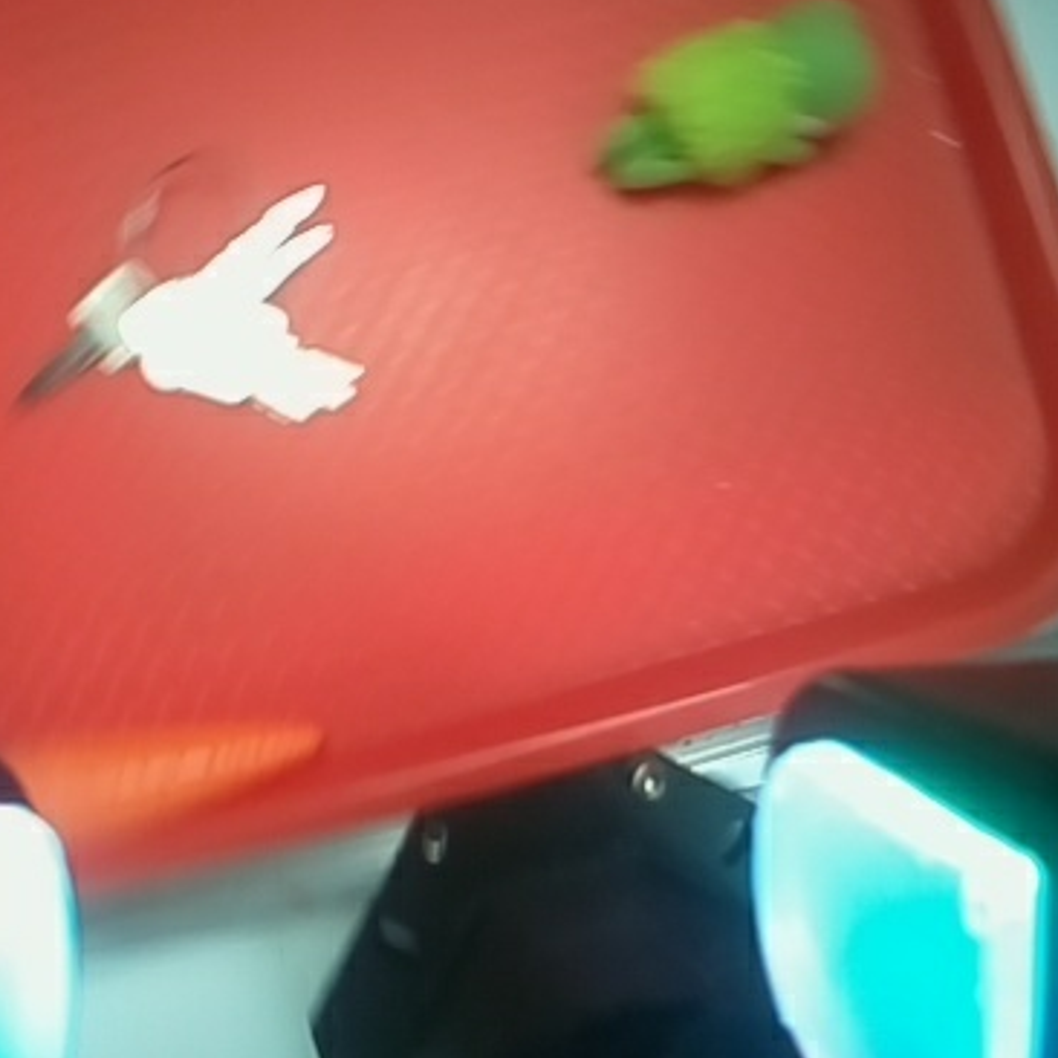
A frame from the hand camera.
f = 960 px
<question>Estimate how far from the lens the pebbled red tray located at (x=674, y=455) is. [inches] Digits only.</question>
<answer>10.8</answer>
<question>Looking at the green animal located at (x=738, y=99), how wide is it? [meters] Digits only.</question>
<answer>0.041</answer>
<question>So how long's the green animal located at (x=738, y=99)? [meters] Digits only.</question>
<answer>0.077</answer>
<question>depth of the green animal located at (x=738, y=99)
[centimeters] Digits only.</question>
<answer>25.1</answer>
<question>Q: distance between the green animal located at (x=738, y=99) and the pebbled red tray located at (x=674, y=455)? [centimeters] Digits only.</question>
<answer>9.8</answer>
